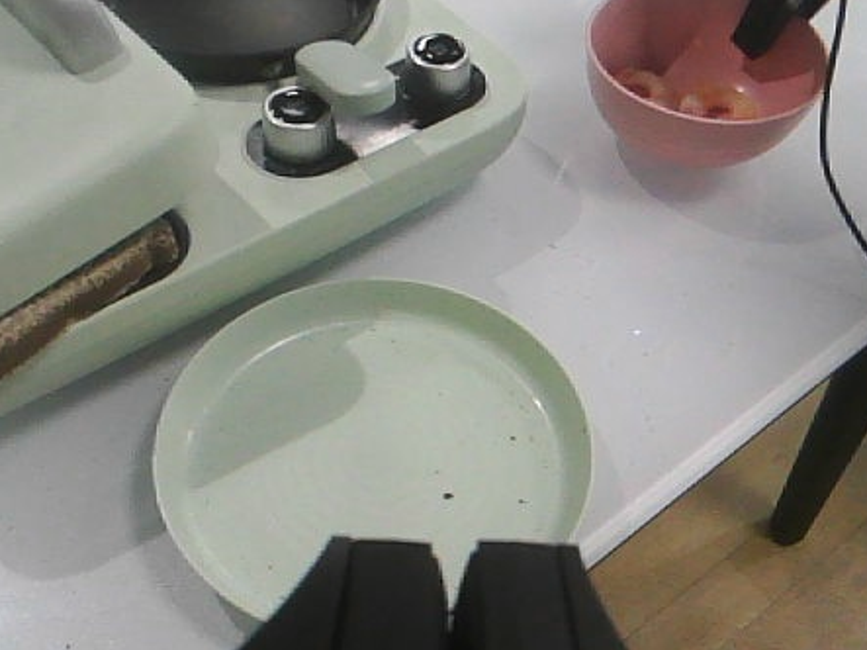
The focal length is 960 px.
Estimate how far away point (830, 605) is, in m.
1.262
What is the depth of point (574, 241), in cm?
51.9
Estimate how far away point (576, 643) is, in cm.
9.3
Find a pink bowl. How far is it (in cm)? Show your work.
Position in the image: (748, 96)
Opposite edges: (588, 72), (824, 72)
Size in the image = 824 − 588 = 236 px
Physical size ≈ 13.6 cm
Distance = focal length × physical size / size in the image = 960 × 13.6 / 236 = 55.3 cm
